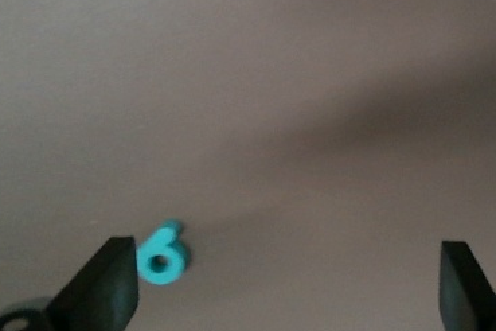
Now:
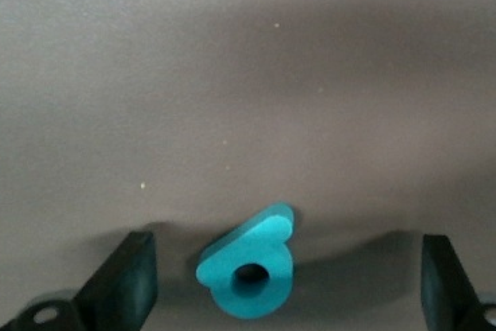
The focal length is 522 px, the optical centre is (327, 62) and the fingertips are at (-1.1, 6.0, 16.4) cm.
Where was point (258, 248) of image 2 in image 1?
[159, 246]
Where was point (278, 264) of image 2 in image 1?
[173, 254]
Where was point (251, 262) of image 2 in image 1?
[158, 254]
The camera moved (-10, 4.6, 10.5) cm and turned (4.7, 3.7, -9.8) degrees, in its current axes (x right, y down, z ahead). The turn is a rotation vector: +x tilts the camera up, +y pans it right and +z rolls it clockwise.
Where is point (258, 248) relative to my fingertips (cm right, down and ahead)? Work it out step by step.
Match in image 1: (159, 246)
Lens distortion: small
Without the rotation = (159, 246) rotated by (-4.7, -3.7, 9.8) degrees = (80, 264)
Shift in x = 80 - 258 = -178 px
Pixels from centre = 80 - 327 = -247 px
Depth = (focal length × move right - pixels from centre × move ahead) / shift = (522 × (-10) - (-247) × 10.5) / (-178) = (-5220 - (-2593.5)) / (-178) = -2626.5 / (-178) = 14.8 cm
Right of the camera = (x - centre x) × depth / focal length = (258 - 327) × 14.8 / 522 = -2.0 cm
Down from the camera = (y - centre y) × depth / focal length = (248 - 62) × 14.8 / 522 = 5.3 cm
Offset = (right, down, depth) - fingertips = (-2.0, 5.3, 14.8) - (-1.1, 6.0, 16.4) = (-0.9, -0.7, -1.6) cm
Between the fingers? yes
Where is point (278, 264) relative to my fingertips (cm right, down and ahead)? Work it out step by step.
Match in image 1: (173, 254)
Lens distortion: small
Without the rotation = (173, 254) rotated by (-4.7, -3.7, 9.8) degrees = (94, 275)
Shift in x = 94 - 278 = -184 px
Pixels from centre = 94 - 327 = -233 px
Depth = (focal length × move right - pixels from centre × move ahead) / shift = (522 × (-10) - (-233) × 10.5) / (-184) = (-5220 - (-2446.5)) / (-184) = -2773.5 / (-184) = 15.1 cm
Right of the camera = (x - centre x) × depth / focal length = (278 - 327) × 15.1 / 522 = -1.4 cm
Down from the camera = (y - centre y) × depth / focal length = (264 - 62) × 15.1 / 522 = 5.8 cm
Offset = (right, down, depth) - fingertips = (-1.4, 5.8, 15.1) - (-1.1, 6.0, 16.4) = (-0.3, -0.2, -1.3) cm
Between the fingers? yes
